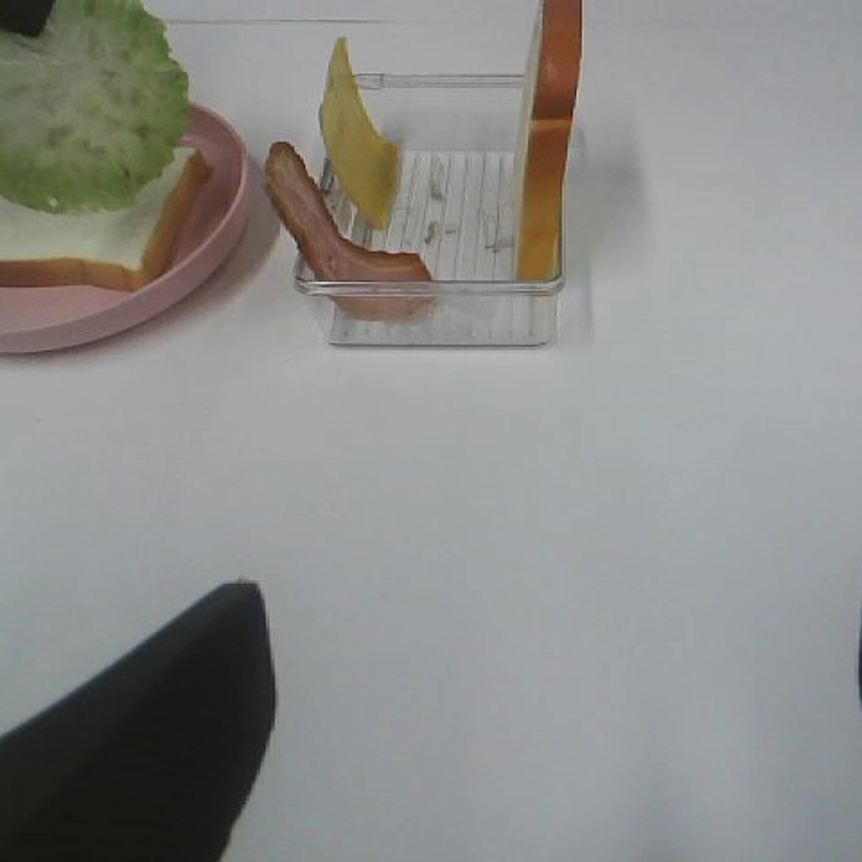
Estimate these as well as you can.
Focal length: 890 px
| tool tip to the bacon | 36.4 cm. |
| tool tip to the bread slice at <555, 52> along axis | 33.5 cm. |
